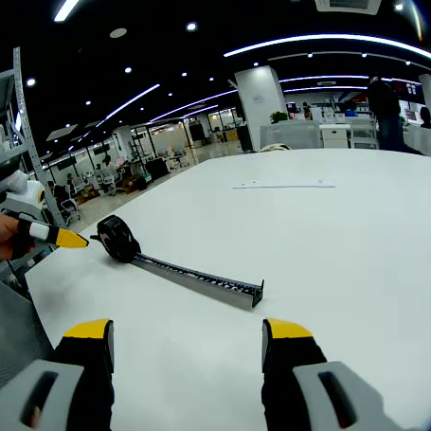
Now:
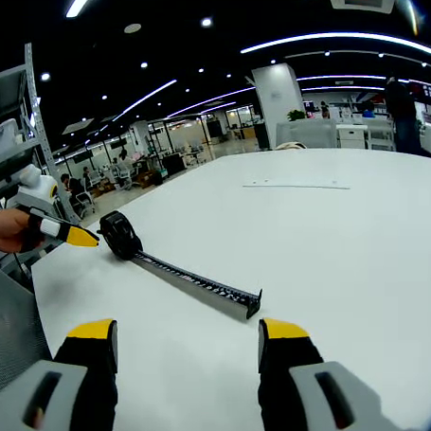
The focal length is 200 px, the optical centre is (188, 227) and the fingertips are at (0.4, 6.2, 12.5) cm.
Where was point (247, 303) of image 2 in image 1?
[251, 293]
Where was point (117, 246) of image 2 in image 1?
[116, 250]
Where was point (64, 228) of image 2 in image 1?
[53, 231]
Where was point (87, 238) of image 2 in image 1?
[77, 240]
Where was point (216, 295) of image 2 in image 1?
[220, 288]
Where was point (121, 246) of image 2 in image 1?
[120, 250]
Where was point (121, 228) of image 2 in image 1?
[120, 232]
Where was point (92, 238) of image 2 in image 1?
[82, 240]
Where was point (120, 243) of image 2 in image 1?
[119, 247]
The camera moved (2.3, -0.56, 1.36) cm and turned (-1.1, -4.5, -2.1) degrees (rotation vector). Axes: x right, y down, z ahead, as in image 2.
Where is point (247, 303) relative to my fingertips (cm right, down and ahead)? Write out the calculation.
In image 1: (251, 293)
Lens distortion: small
Corrected for the turn = (251, 293) rotated by (1.1, 4.5, 2.1) degrees = (266, 293)
Shift in x = 266 - 247 = 19 px
Pixels from centre = 266 - 188 = 78 px
Depth = (focal length × move right - pixels from centre × move ahead) / shift = (200 × 2.3 - 78 × 1.36) / 19 = (460 - 106.08) / 19 = 353.92 / 19 = 18.6 cm
Right of the camera ≈ 5.9 cm
Down from the camera ≈ 7.7 cm
From the fingertips = (right, down, depth) - fingertips = (5.9, 7.7, 18.6) - (0.4, 6.2, 12.5) = (5.5, 1.5, 6.1) cm
Would the fingertips close on that exact spot? no
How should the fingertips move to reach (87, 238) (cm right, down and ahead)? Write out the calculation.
In image 1: (77, 240)
Lens distortion: too large to triangulate
Depth ≈ 28.4 cm
Right of the camera ≈ -15.8 cm
Down from the camera ≈ 1.7 cm
From the fingertips = (right, down, depth) - fingertips = (-15.8, 1.7, 28.4) - (0.4, 6.2, 12.5) = (-16.2, -4.5, 15.9) cm
Would the fingertips close on that exact spot? no
